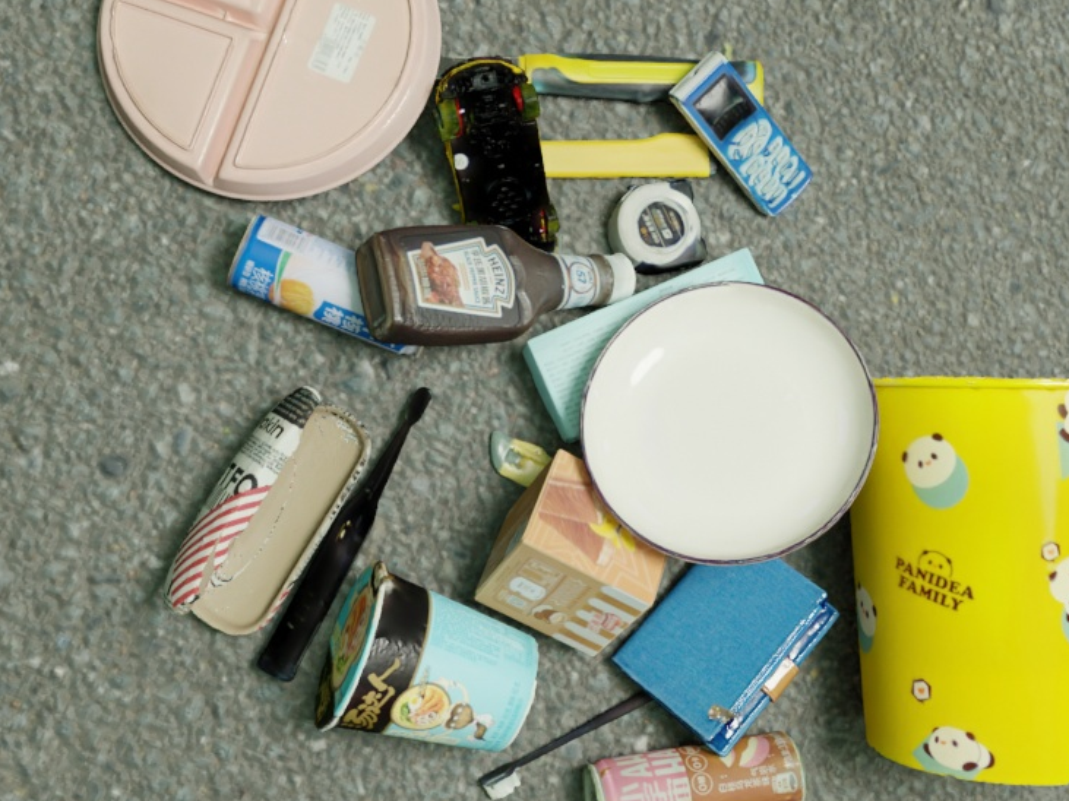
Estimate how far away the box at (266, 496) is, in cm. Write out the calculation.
Edges: (332, 405), (204, 621)
Real size ≈ 16.3 cm
Size in the image = √((332 - 204)² + (621 - 405)²) = 251 px
Focal length ≈ 1340 px
Depth = focal length × real size / size in the image = 1340 × 16.3 / 251 = 87.0 cm
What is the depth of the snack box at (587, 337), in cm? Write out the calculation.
Edges: (533, 381), (764, 281)
Real size ≈ 17.6 cm
Size in the image = √((764 - 533)² + (381 - 281)²) = 252 px
Depth = focal length × real size / size in the image = 1340 × 17.6 / 252 = 93.6 cm
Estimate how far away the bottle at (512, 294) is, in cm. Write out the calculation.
Edges: (358, 289), (636, 276)
Real size ≈ 18.7 cm
Size in the image = √((636 - 358)² + (289 - 276)²) = 278 px
Depth = focal length × real size / size in the image = 1340 × 18.7 / 278 = 90.1 cm
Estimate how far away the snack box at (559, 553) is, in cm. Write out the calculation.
Edges: (580, 458), (502, 614)
Real size ≈ 11.6 cm
Size in the image = √((580 - 502)² + (614 - 458)²) = 174 px
Depth = focal length × real size / size in the image = 1340 × 11.6 / 174 = 89.3 cm
